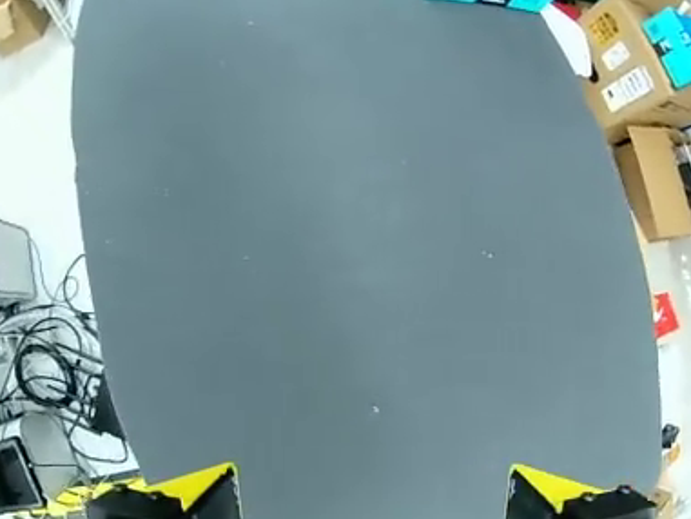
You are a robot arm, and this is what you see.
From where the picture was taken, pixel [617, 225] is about 44 centimeters away.
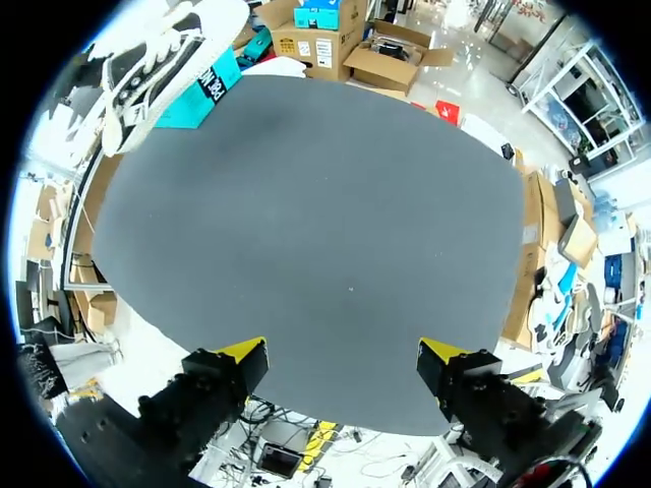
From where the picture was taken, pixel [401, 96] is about 80 centimeters away.
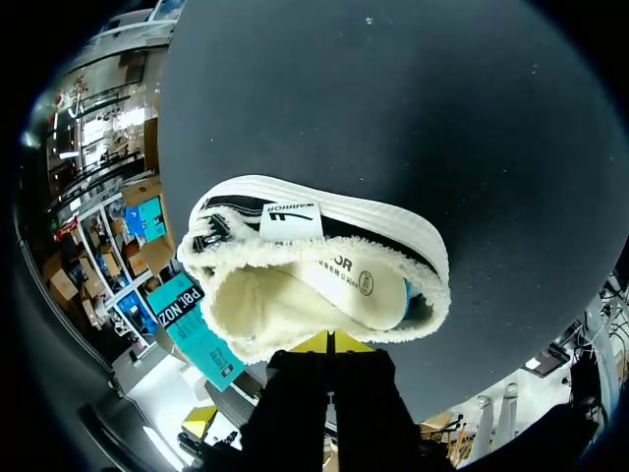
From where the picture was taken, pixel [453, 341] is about 15 centimeters away.
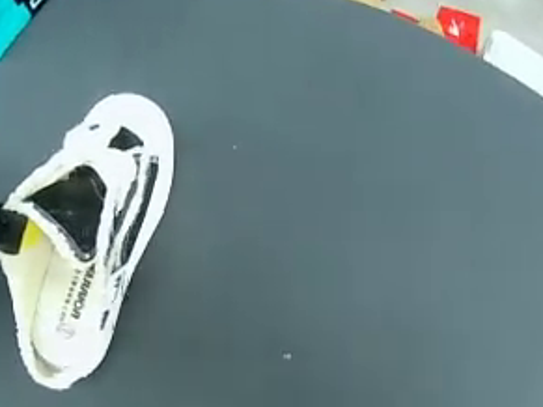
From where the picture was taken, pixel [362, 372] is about 32 centimeters away.
